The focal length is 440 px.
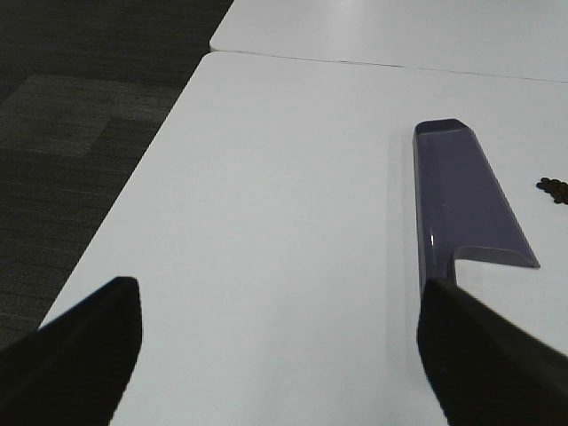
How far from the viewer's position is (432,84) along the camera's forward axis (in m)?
0.613

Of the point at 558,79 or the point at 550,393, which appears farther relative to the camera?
the point at 558,79

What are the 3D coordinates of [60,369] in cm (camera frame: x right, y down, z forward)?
(-3.9, 3.1, 7.9)

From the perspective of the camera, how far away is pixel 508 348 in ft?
0.274

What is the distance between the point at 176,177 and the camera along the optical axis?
0.503 meters

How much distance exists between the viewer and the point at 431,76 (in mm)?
625

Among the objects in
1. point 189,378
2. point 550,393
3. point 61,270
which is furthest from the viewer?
point 61,270

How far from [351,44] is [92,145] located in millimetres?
1017

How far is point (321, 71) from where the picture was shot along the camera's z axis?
2.085 ft

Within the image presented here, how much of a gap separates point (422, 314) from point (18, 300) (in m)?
1.166

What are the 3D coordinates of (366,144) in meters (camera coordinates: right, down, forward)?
(0.102, -0.060, 0.536)

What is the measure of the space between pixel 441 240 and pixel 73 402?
408 millimetres

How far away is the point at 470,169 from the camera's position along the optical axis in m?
0.503

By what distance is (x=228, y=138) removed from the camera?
547 mm

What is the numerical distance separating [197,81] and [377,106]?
25.5cm

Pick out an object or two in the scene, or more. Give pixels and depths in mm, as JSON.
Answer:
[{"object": "dustpan", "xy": [466, 200], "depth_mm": 474}]

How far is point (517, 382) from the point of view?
0.077 meters

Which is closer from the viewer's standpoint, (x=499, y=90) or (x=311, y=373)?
(x=311, y=373)
